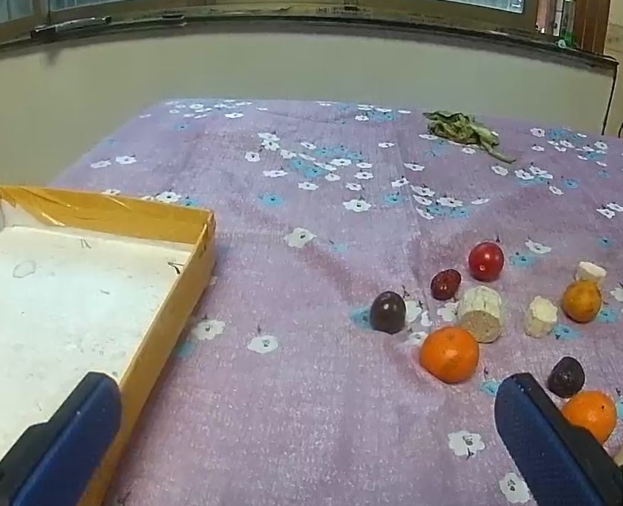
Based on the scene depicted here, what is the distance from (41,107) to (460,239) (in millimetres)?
1555

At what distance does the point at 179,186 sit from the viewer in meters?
0.47

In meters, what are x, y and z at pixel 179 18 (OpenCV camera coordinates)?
(-0.403, -0.719, 1.214)

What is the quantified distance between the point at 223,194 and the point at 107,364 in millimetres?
239

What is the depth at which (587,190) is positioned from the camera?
50.6 cm

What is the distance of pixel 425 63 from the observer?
125.7 cm

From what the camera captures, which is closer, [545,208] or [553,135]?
[545,208]

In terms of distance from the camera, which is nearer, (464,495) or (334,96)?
(464,495)

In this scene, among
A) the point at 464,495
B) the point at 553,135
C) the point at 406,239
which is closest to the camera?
the point at 464,495

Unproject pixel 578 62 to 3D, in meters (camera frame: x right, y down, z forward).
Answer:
(0.875, -0.618, 1.200)

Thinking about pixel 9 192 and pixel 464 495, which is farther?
pixel 9 192

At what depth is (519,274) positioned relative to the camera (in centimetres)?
35.0

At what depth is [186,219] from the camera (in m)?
0.35

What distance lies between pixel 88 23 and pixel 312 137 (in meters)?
1.11

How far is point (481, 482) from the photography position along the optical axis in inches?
7.87

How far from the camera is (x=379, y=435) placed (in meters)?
0.23

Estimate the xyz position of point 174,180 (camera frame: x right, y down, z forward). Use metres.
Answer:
(-0.151, -0.080, 0.479)

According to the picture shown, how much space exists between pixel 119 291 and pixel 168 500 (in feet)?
0.56

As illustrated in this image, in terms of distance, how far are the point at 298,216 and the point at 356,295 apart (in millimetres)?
126

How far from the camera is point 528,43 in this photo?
3.888 ft

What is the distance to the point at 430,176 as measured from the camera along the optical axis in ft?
1.67

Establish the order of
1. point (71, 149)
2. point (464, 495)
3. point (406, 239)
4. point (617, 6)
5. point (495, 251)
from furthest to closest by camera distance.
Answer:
point (71, 149), point (617, 6), point (406, 239), point (495, 251), point (464, 495)

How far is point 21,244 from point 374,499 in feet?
1.16
